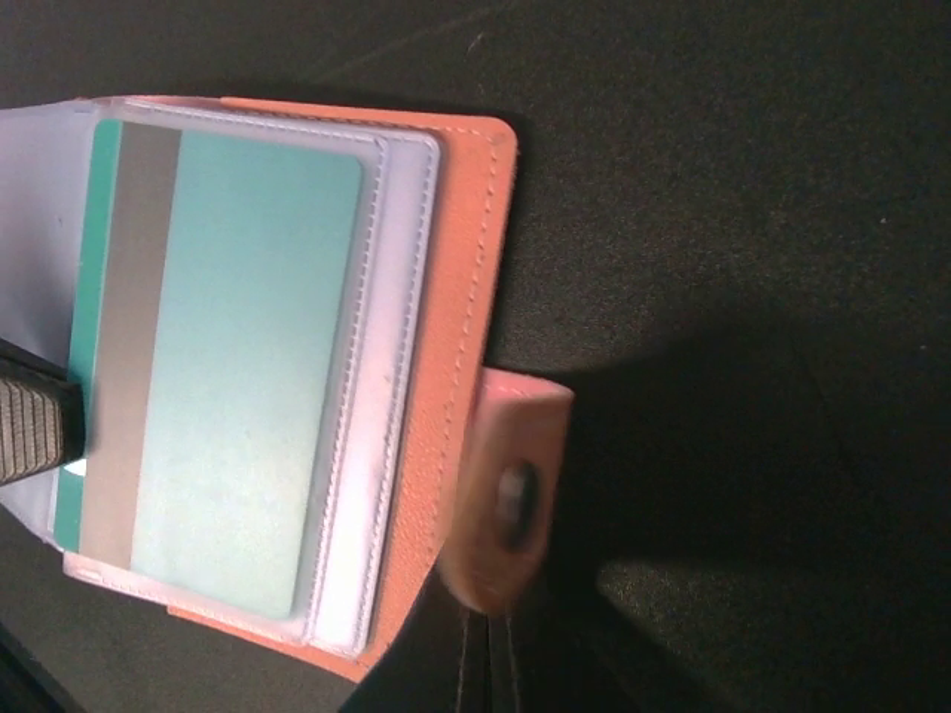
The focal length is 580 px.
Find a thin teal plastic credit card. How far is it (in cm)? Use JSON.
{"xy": [219, 236], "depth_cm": 10.4}
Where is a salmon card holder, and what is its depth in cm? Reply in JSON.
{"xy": [283, 519], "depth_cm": 10.5}
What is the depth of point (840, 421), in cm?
7.6
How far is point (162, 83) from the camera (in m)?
0.149
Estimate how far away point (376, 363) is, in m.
0.100
